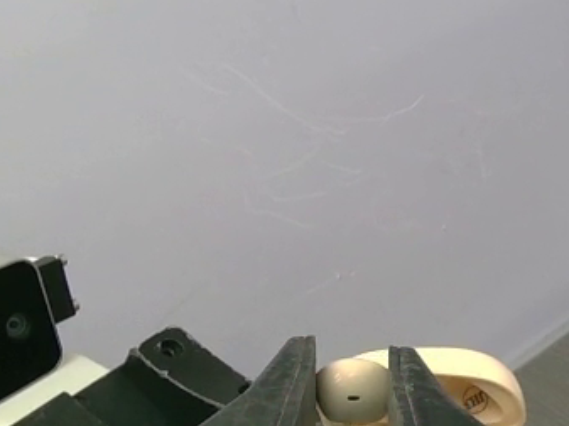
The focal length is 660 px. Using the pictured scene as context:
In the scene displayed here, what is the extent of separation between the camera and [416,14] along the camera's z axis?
646mm

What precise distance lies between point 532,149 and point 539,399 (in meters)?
0.279

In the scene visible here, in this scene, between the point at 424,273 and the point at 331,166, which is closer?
the point at 331,166

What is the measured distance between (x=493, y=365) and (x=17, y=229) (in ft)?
1.539

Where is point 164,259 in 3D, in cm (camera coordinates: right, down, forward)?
(-10.3, 4.2, 59.0)

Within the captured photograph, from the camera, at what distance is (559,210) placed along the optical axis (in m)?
0.758

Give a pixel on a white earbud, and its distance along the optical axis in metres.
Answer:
[355, 386], 0.140 metres

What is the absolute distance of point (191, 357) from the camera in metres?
0.220

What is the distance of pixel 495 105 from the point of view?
0.699m

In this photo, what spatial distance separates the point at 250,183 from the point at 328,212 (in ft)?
0.274

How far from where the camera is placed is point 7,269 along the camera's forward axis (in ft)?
0.711

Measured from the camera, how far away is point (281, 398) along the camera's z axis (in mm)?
107

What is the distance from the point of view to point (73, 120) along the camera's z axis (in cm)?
54.6

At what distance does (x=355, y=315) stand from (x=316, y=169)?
15.6 centimetres

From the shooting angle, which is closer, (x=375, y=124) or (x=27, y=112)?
(x=27, y=112)

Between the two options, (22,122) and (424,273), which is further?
(424,273)

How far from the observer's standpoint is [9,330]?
0.216 meters

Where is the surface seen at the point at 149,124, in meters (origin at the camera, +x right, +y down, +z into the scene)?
(-0.109, -0.071, 0.569)
